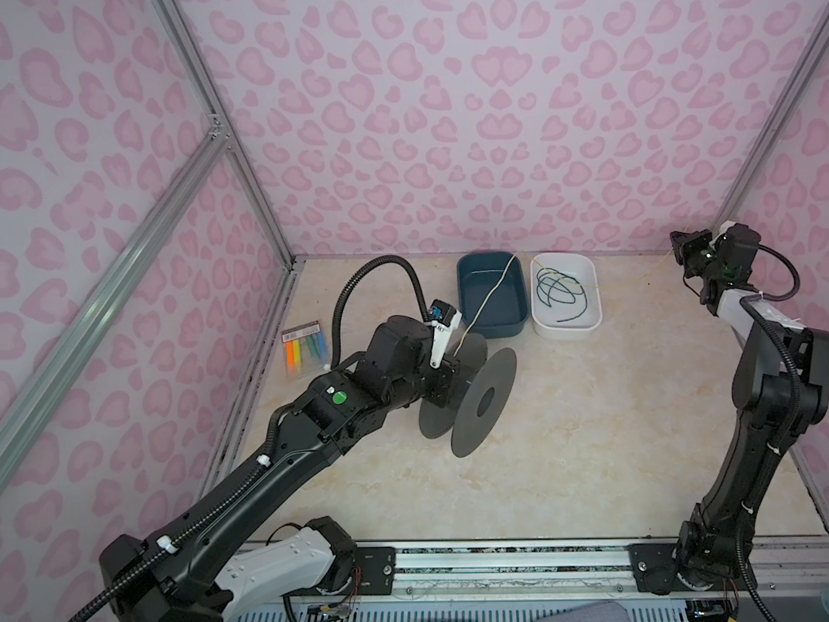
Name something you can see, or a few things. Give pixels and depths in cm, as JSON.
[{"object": "white plastic tray", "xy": [566, 299], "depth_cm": 112.0}, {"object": "dark green cable", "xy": [583, 289], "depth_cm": 115.0}, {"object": "right aluminium frame strut", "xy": [741, 190], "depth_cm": 107.8}]
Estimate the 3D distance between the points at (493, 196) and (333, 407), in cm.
76.4
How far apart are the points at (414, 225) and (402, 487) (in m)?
0.66
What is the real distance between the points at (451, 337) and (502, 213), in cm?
60.0
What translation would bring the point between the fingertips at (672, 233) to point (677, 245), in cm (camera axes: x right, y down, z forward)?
-2.8, 3.8, -8.8
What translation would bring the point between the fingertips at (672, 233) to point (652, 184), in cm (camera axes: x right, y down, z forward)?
-0.6, -13.4, 9.9
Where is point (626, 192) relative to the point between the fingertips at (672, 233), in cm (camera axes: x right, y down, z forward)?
-6.5, -11.9, 11.4
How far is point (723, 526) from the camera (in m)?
0.64
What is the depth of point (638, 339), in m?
1.06
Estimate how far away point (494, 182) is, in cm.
109.2
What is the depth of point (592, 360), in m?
1.02
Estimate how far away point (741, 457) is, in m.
0.61
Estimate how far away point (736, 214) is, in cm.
112.5
